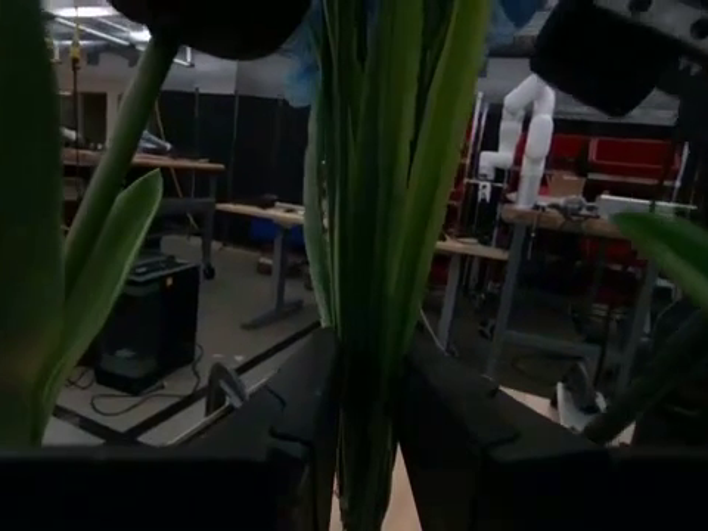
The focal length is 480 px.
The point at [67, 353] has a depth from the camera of 9.8 centimetres.
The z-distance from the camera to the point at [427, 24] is 8.9 centimetres.
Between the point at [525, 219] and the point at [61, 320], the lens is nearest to the point at [61, 320].
